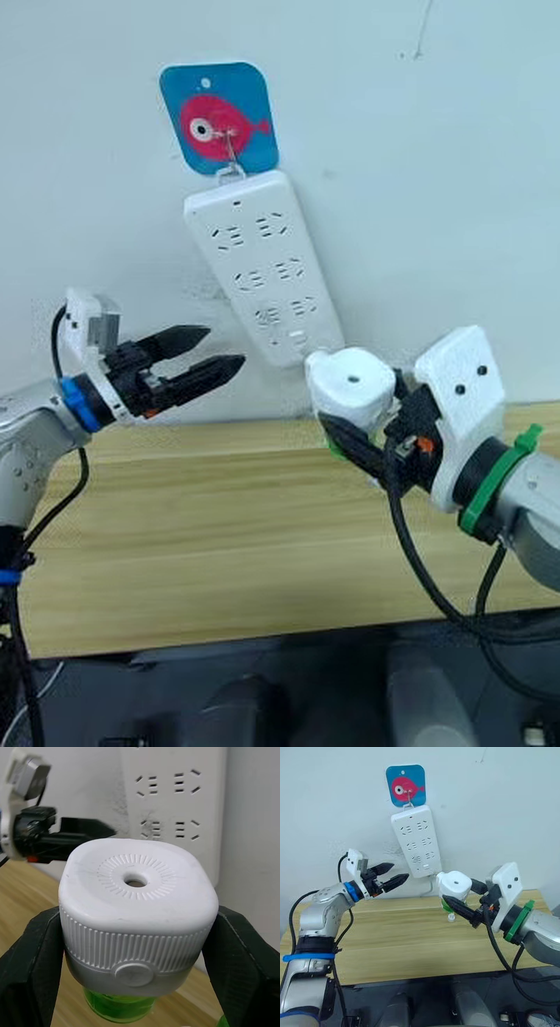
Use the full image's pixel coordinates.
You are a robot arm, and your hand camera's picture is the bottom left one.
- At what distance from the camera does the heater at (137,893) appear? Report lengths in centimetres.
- It's 7.8 cm away.
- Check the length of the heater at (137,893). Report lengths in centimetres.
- 8.3 cm or so.
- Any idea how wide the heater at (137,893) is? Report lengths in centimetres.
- roughly 5.1 cm
